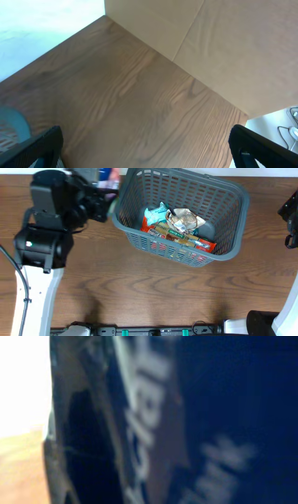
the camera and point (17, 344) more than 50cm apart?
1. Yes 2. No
2
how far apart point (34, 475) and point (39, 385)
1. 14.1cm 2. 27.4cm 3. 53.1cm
2
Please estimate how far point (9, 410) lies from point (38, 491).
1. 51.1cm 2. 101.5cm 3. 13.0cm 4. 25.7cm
4
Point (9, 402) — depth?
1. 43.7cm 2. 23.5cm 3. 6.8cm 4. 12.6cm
1
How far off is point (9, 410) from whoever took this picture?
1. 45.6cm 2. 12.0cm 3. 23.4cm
1
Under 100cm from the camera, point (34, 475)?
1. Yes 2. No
1
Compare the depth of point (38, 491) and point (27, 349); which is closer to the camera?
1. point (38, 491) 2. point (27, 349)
2
